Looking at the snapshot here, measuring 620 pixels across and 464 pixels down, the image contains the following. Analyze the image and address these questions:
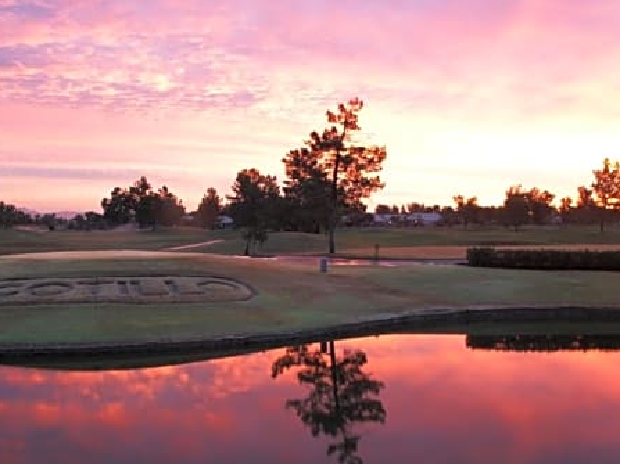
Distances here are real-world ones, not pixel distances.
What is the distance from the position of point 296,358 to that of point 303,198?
5034 cm

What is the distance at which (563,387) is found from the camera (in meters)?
19.7

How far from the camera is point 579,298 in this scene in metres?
35.2

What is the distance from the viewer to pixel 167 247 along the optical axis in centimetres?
7465

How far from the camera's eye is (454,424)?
51.9ft

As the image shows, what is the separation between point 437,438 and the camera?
14731mm

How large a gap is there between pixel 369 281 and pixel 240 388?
62.2 ft

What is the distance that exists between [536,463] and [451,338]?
48.0 ft

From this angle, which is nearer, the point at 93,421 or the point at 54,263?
the point at 93,421

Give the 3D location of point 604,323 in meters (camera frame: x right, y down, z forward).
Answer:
(13.15, 4.13, 32.06)

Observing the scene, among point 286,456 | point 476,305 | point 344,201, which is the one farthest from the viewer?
point 344,201

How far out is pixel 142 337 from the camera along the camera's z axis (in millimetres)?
24781

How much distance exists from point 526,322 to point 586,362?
28.7 ft

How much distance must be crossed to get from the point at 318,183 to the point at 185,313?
4152 cm

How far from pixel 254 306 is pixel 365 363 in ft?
27.1

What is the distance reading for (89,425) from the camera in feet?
50.4

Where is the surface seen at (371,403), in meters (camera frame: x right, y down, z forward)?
(1.52, 4.35, 17.70)

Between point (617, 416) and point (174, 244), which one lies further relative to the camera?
point (174, 244)

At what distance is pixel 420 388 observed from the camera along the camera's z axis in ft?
63.2

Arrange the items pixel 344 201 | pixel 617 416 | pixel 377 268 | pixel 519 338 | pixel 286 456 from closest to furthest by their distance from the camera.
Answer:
pixel 286 456, pixel 617 416, pixel 519 338, pixel 377 268, pixel 344 201

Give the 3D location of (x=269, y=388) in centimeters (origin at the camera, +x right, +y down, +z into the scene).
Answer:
(-113, 434, 1928)

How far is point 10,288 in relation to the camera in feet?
98.9

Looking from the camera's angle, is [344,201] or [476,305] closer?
[476,305]
